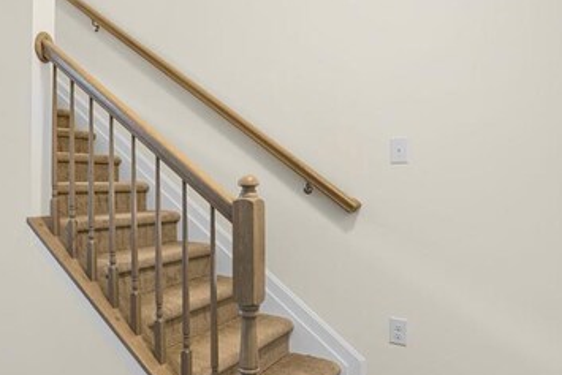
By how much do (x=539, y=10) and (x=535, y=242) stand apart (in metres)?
0.91

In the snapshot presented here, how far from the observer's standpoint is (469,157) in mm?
2277

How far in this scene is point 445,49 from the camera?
231 centimetres

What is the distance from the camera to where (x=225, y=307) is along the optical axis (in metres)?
2.40

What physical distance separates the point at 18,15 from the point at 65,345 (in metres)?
1.41

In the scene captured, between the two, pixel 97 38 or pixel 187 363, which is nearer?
pixel 187 363

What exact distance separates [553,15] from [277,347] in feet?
5.86

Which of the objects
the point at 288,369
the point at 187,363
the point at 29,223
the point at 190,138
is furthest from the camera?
the point at 190,138

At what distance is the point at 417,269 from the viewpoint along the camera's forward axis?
2363 millimetres

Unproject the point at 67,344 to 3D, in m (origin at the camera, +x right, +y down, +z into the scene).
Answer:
(-0.84, 0.62, 1.88)

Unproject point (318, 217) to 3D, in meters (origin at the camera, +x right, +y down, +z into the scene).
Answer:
(0.17, 0.15, 2.54)

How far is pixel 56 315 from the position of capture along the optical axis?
6.22ft

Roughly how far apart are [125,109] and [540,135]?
1.61 meters

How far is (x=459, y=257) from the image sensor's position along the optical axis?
90.3 inches

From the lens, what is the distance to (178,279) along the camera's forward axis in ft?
7.70

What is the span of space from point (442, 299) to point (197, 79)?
1666 mm

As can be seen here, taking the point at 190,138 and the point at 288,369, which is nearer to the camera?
the point at 288,369

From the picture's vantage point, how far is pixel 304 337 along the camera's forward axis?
8.32ft

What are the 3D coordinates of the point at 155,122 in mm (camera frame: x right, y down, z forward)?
(-760, -392, 2947)

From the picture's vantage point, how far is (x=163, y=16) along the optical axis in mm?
2928

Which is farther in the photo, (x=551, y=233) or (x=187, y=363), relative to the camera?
(x=551, y=233)

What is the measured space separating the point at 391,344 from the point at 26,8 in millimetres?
2189

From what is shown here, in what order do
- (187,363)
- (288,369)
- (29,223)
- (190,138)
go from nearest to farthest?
(187,363)
(29,223)
(288,369)
(190,138)
